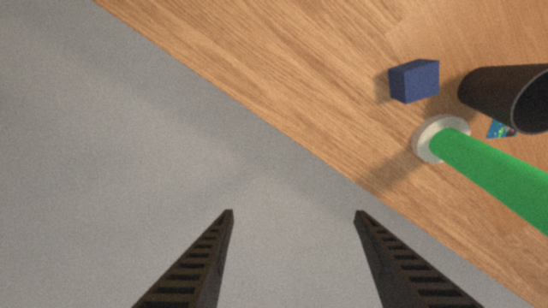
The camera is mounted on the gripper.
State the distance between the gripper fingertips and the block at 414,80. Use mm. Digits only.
300
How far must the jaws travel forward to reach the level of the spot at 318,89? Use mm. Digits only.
277
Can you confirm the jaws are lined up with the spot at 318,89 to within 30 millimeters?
No.
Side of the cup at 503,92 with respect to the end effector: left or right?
right
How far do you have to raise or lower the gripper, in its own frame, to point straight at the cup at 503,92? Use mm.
up by 29
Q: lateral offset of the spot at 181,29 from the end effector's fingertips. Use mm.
left by 149
